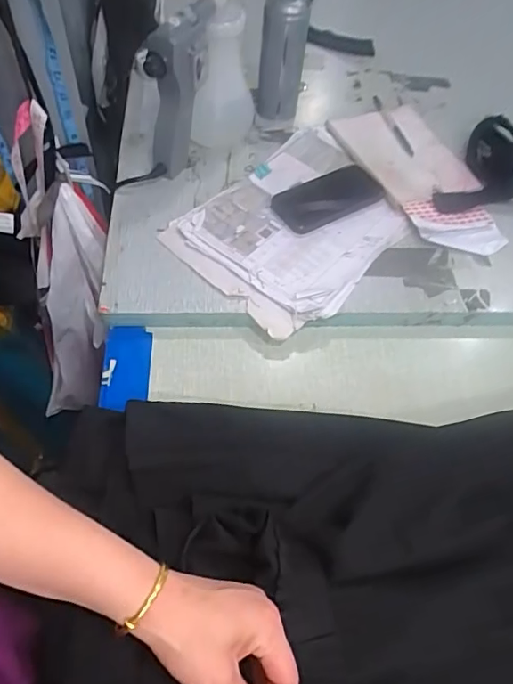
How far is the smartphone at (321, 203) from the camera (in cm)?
69.2
